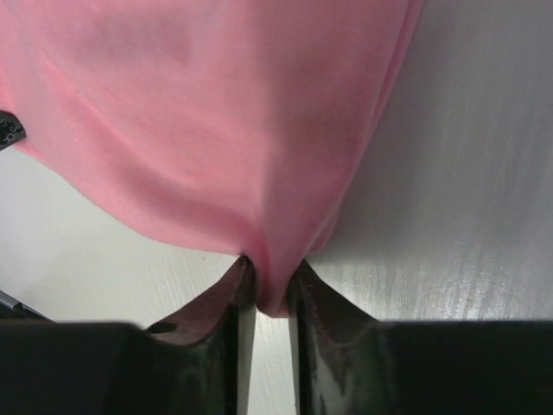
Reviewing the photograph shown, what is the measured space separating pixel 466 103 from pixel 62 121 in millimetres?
166

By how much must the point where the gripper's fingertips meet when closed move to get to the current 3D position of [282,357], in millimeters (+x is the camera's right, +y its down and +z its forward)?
(4, 58, 42)

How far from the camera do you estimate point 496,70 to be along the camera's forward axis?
87 mm

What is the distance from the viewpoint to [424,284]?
12.5 cm

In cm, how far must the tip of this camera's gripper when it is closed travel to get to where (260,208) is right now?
2.8

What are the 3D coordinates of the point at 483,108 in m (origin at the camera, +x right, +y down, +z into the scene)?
(0.051, -0.024, 0.092)

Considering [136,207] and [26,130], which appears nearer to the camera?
[136,207]

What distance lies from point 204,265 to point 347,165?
103 millimetres

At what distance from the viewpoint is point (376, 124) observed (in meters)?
0.107

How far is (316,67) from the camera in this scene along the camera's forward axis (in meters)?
0.103

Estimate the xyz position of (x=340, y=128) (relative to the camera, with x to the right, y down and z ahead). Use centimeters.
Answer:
(1.9, -2.3, 10.9)

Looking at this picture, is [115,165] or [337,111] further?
[115,165]

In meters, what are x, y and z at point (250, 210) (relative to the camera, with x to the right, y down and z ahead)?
(-0.009, 0.001, 0.135)

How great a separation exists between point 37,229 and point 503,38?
30.3 centimetres

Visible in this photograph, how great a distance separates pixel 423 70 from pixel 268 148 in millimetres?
49

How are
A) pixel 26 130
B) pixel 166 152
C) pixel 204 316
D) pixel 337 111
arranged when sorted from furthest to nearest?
pixel 26 130 → pixel 166 152 → pixel 337 111 → pixel 204 316

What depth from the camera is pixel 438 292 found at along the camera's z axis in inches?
4.88

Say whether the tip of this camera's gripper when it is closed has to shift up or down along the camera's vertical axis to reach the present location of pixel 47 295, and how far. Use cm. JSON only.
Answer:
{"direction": "down", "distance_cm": 6.2}

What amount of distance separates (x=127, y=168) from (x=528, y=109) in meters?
0.142

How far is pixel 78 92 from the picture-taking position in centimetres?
15.8

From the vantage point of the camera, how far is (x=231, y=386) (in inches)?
2.80

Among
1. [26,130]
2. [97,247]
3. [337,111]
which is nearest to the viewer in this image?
[337,111]

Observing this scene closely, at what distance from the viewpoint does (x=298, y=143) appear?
0.373 feet

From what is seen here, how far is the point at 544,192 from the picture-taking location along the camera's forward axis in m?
0.094

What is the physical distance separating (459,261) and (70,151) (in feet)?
0.566

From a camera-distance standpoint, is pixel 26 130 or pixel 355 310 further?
pixel 26 130

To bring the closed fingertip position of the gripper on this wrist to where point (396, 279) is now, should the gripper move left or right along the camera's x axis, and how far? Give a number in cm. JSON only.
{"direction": "right", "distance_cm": 4.3}
